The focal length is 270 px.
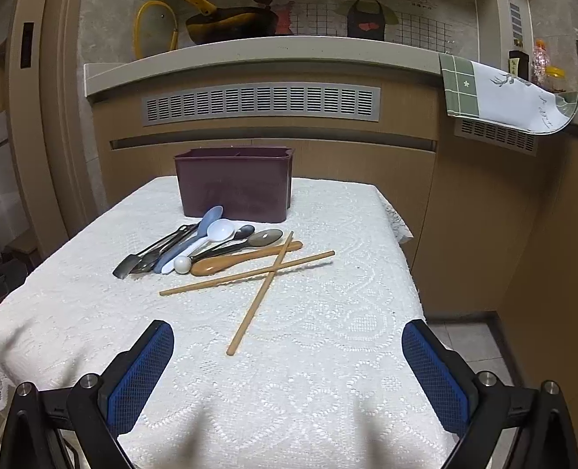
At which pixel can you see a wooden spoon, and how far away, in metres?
(245, 259), 0.333 metres

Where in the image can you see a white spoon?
(219, 231)

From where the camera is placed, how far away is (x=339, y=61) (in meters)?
0.49

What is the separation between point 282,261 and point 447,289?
0.66 meters

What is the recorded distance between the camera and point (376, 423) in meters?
0.15

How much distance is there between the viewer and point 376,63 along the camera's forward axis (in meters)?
0.47

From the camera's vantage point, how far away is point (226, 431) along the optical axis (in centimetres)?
14.7

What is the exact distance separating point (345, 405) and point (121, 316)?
0.23 metres

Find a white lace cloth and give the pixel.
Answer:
(312,361)

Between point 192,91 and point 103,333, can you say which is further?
point 192,91

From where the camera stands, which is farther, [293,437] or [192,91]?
[192,91]

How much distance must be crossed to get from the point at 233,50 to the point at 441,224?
660mm

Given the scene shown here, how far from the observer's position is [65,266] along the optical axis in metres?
0.30

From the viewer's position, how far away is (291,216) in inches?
17.56

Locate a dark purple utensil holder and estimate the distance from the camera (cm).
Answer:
[234, 187], 40.4 cm

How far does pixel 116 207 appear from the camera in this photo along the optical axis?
491 millimetres

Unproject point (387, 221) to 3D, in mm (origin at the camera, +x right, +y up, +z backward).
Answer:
(167, 23, -441)

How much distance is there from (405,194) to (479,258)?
33.2 cm

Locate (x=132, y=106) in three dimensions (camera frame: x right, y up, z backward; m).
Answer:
(-0.423, 0.350, -0.588)

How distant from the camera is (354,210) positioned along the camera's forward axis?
1.543 feet
